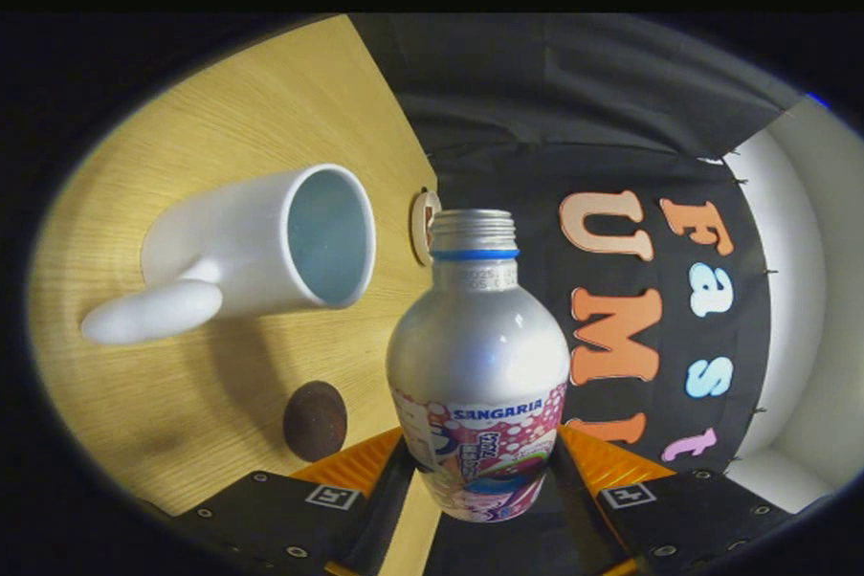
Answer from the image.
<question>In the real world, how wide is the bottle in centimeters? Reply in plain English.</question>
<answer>To grasp the bottle, the gripper must open about 5.3cm.</answer>
